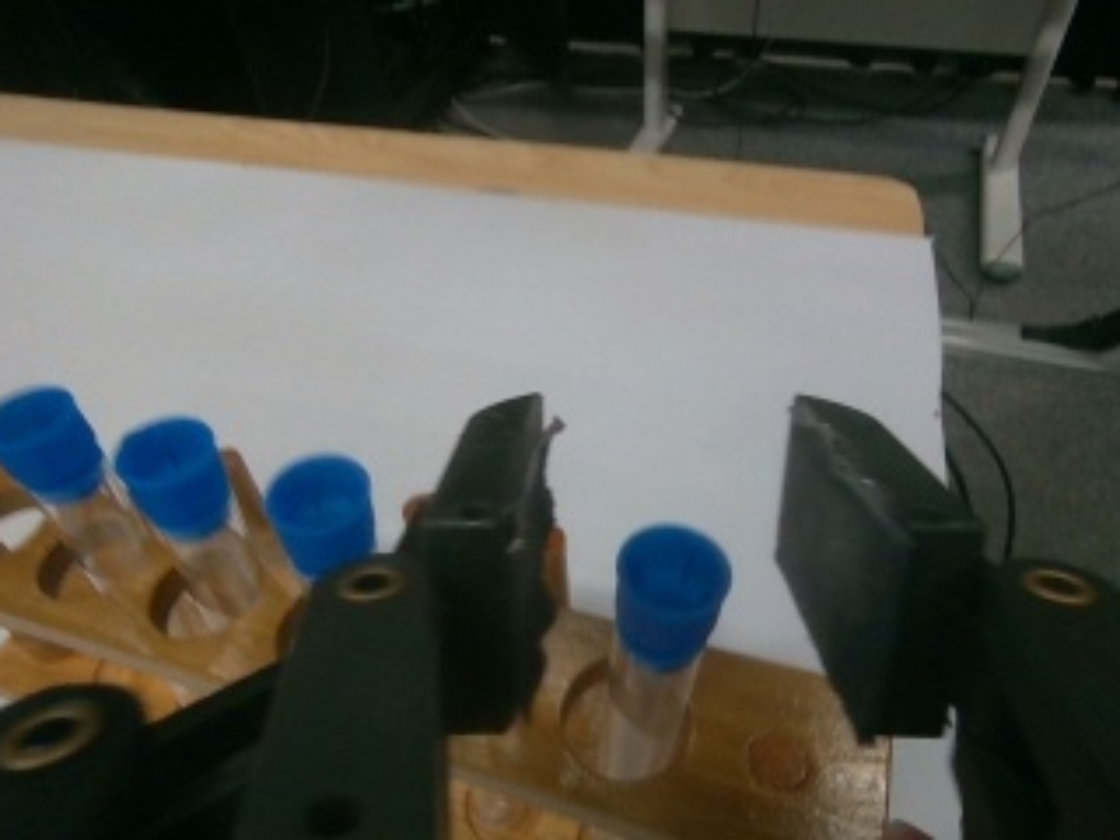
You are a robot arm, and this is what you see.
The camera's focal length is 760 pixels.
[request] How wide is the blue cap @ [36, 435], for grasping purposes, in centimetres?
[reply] 1.5 centimetres
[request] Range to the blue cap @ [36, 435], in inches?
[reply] 5.2 inches
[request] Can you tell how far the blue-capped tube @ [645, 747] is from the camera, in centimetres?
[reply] 12.5 centimetres
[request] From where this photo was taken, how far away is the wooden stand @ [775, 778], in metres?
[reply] 0.125 metres
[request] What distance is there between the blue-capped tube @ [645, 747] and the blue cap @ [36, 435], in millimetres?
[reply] 118 millimetres
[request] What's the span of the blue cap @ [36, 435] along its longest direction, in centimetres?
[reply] 2.2 centimetres
